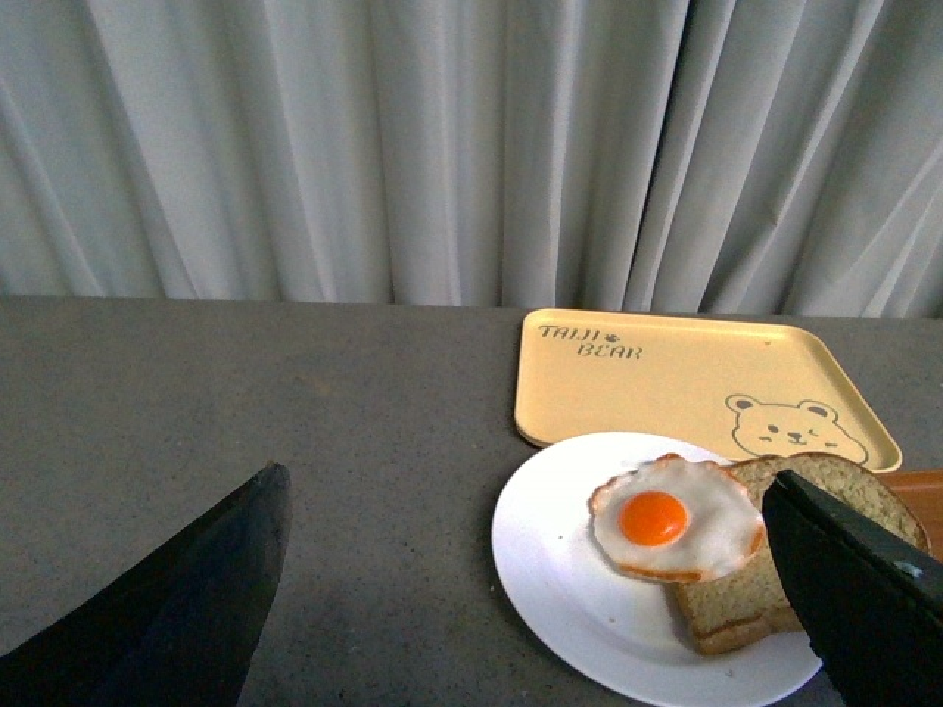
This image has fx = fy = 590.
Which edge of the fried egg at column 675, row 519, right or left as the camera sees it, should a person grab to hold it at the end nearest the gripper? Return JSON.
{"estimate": "left"}
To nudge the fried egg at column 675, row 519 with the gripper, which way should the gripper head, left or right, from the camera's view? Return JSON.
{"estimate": "right"}
